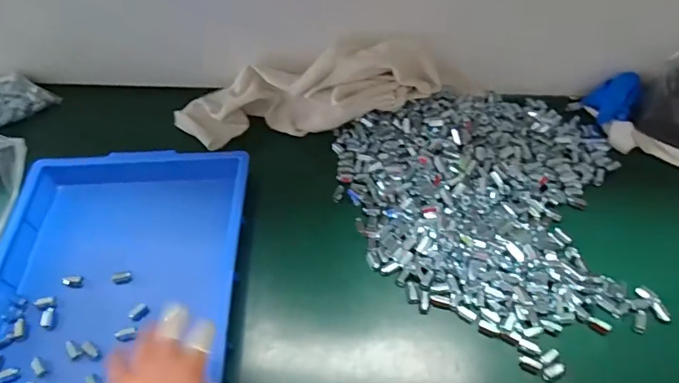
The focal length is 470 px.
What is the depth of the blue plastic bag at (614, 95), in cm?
66.0
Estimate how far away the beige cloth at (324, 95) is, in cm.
66.7
